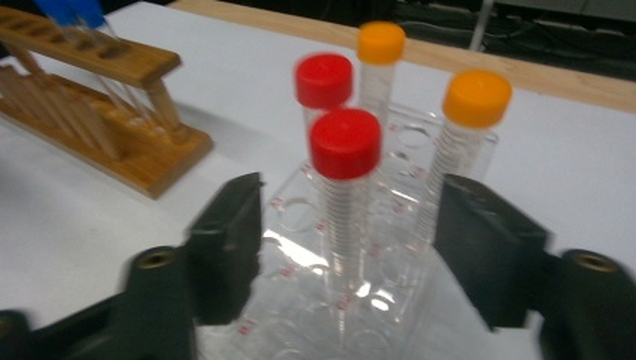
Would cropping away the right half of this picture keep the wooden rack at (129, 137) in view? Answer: yes
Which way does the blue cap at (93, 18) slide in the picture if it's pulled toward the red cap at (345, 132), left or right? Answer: right
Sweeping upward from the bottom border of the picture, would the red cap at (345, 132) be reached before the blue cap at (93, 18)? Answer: yes
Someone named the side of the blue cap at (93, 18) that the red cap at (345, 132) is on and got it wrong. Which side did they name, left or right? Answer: left
